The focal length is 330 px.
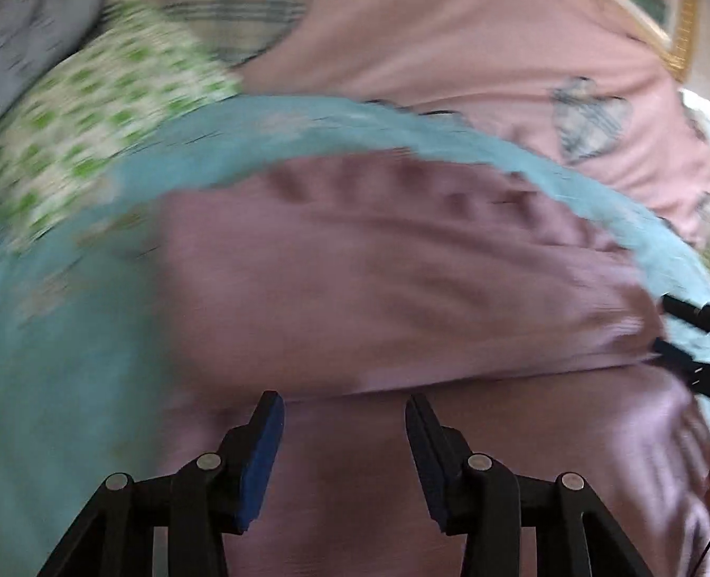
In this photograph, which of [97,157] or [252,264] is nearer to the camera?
[252,264]

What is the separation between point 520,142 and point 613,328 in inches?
14.54

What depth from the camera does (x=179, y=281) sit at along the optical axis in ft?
0.619

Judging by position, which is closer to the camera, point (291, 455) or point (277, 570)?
point (277, 570)

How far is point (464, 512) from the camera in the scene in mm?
59

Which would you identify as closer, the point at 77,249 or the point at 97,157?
the point at 77,249

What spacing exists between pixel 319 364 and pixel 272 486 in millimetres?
69

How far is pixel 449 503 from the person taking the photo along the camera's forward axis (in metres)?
0.062

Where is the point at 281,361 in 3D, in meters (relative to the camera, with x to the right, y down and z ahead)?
(-0.039, 0.039, 0.168)

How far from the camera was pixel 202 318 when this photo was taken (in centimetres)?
17.3

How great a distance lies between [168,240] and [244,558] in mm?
206

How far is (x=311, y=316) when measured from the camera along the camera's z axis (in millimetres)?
191

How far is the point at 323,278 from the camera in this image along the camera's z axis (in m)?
0.213

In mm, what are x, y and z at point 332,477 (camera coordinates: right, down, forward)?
(-10, 87, 133)

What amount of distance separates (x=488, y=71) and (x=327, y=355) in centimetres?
45.9

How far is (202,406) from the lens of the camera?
144 mm

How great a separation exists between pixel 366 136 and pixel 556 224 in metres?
0.241

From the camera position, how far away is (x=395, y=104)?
425 millimetres

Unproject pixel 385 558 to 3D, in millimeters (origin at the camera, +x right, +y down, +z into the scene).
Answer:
(15, 117, 107)

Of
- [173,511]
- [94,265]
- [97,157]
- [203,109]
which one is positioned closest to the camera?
[173,511]

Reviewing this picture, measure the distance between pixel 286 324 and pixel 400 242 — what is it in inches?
4.46

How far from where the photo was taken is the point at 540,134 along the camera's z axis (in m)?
0.444

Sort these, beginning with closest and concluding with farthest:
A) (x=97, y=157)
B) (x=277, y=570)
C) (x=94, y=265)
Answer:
(x=277, y=570), (x=94, y=265), (x=97, y=157)
